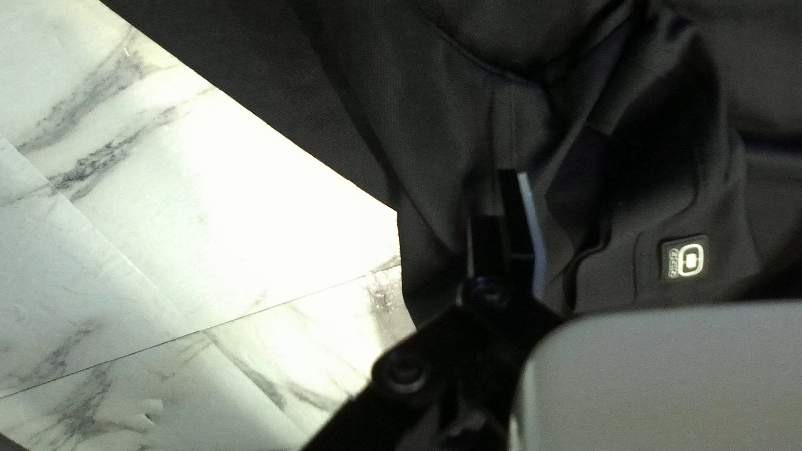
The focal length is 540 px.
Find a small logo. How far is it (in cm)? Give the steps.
Location: (684, 252)
Opposite edges: (661, 262), (707, 254)
Size in pixels = √((707 − 661)² + (262 − 254)²) = 47 px
True size ≈ 2.2 cm
Depth = focal length × true size / size in pixels = 540 × 2.2 / 47 = 25.3 cm
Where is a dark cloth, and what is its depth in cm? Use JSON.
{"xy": [662, 58], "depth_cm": 18.9}
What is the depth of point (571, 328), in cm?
7.7
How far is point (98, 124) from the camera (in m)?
0.21
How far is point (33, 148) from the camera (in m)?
0.21
